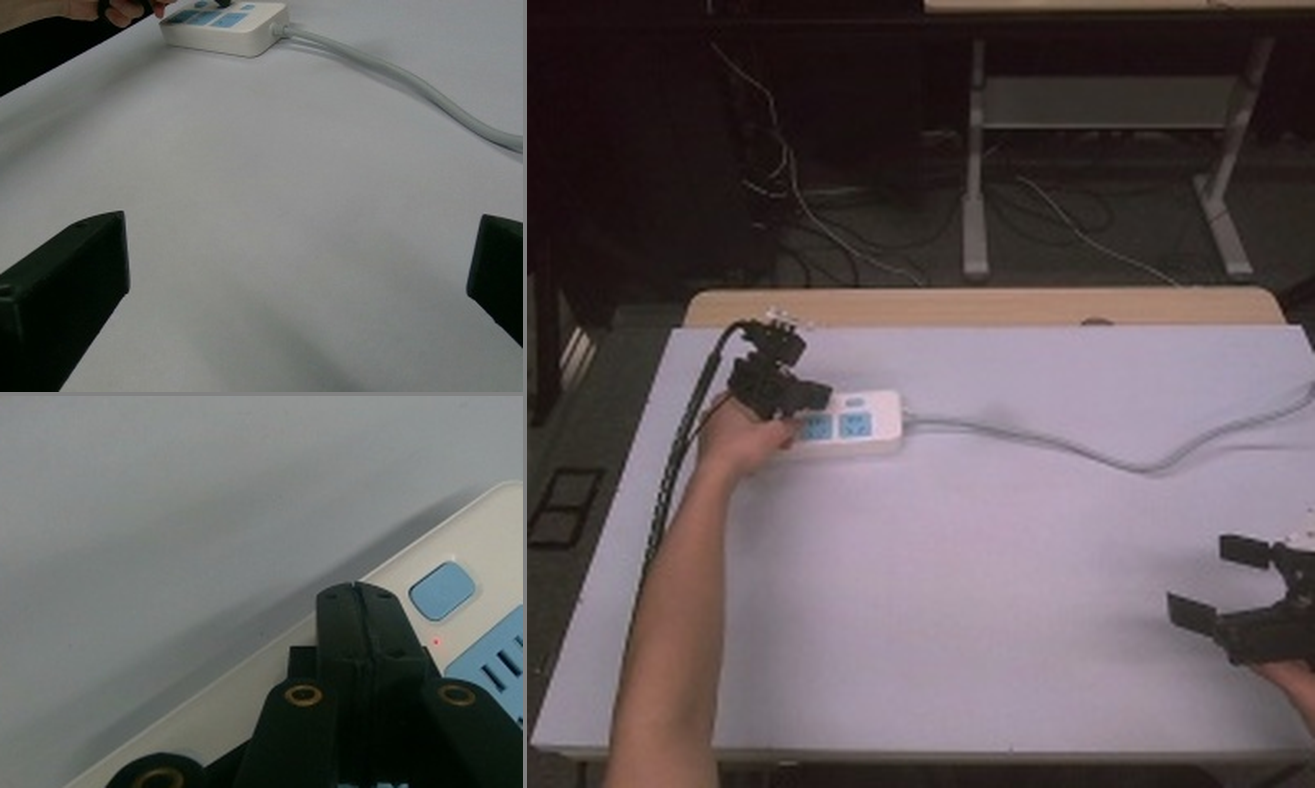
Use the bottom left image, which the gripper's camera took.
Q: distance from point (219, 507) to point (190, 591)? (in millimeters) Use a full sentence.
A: As the crow flies, point (219, 507) to point (190, 591) is 32 millimetres.
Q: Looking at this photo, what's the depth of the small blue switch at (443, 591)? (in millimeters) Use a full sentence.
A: The small blue switch at (443, 591) lies at roughly 117 millimetres from the camera.
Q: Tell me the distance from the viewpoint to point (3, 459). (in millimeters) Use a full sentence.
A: Point (3, 459) sits 167 millimetres from the camera.
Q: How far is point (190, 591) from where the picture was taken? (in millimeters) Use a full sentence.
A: Point (190, 591) sits 150 millimetres from the camera.
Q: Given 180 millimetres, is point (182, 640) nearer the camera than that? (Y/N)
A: Y
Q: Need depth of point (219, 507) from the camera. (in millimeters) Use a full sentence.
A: The image puts point (219, 507) at a depth of 161 millimetres.
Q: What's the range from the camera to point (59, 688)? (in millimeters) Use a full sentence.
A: The distance between the camera and point (59, 688) comes out to 139 millimetres.
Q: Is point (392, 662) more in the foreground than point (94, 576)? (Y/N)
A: Y
